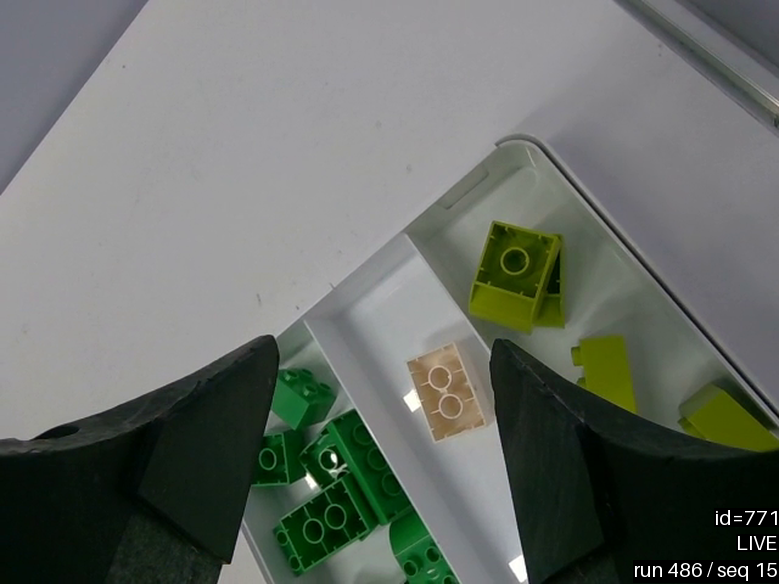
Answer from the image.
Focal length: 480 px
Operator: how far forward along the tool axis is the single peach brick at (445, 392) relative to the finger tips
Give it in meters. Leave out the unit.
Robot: 0.042
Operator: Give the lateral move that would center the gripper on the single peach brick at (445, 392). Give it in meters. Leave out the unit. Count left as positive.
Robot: -0.030
